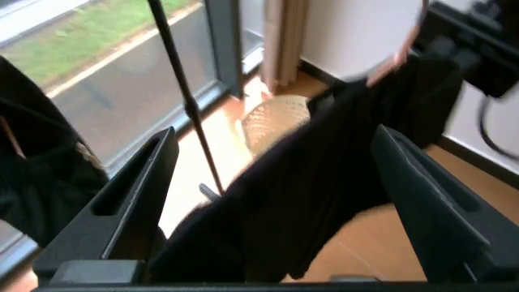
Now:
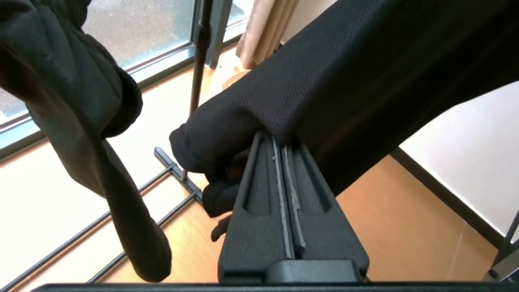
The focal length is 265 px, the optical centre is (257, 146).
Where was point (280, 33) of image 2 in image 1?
[297, 52]
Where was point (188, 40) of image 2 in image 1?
[214, 80]
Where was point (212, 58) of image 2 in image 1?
[238, 90]
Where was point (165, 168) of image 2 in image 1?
[210, 200]
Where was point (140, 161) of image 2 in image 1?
[189, 197]
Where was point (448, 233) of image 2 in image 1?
out of view
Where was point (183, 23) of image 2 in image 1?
[207, 67]
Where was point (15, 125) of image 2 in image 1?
hidden
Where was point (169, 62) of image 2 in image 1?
[202, 104]
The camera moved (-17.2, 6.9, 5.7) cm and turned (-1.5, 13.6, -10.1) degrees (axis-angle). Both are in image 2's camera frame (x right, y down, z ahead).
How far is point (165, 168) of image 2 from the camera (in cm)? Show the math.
Match in image 1: (210, 200)
Lens distortion: small
With the camera's turn undone = (210, 200) rotated by (1.5, -13.6, 10.1) degrees = (133, 181)
Parallax in x = 133 - 165 = -32 px
Pixels from centre = 133 - 257 = -124 px
Depth = (focal length * move right - pixels from centre * move ahead) / parallax = (265 * (-17.2) - (-124) * 5.7) / (-32) = (-4558 - (-706.8)) / (-32) = -3851.2 / (-32) = 120.3 cm
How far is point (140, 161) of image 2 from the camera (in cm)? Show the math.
Match in image 1: (189, 197)
Lens distortion: small
With the camera's turn undone = (189, 197) rotated by (1.5, -13.6, 10.1) degrees = (108, 175)
Parallax in x = 108 - 140 = -32 px
Pixels from centre = 108 - 257 = -149 px
Depth = (focal length * move right - pixels from centre * move ahead) / parallax = (265 * (-17.2) - (-149) * 5.7) / (-32) = (-4558 - (-849.3)) / (-32) = -3708.7 / (-32) = 115.9 cm
